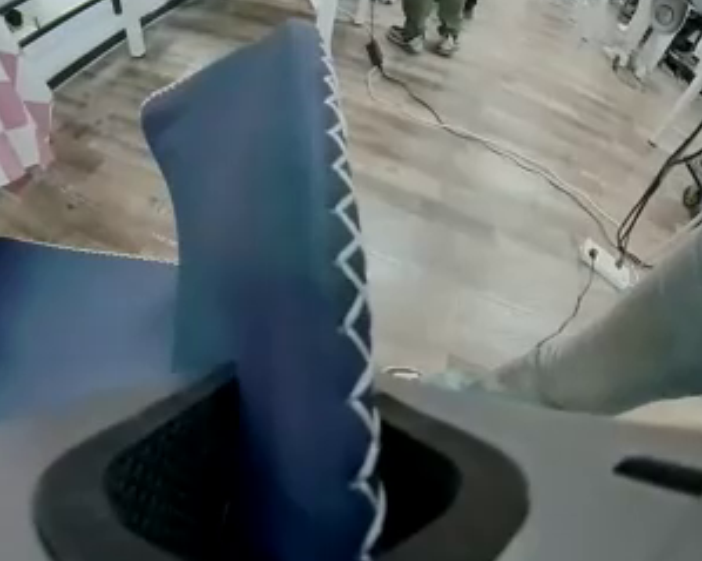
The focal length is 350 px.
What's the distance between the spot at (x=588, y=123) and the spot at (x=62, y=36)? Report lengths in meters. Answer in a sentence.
The spot at (x=62, y=36) lies at a distance from the spot at (x=588, y=123) of about 2.83 m.
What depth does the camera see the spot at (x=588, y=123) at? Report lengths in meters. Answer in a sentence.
The picture puts the spot at (x=588, y=123) at a depth of 1.76 m.
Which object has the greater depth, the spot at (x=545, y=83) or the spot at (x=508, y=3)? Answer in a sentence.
Out of the spot at (x=545, y=83) and the spot at (x=508, y=3), the one further from the camera is the spot at (x=508, y=3).
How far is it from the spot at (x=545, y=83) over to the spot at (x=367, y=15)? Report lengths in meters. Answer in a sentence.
Measured in 3D, the distance from the spot at (x=545, y=83) to the spot at (x=367, y=15) is 1.16 m.
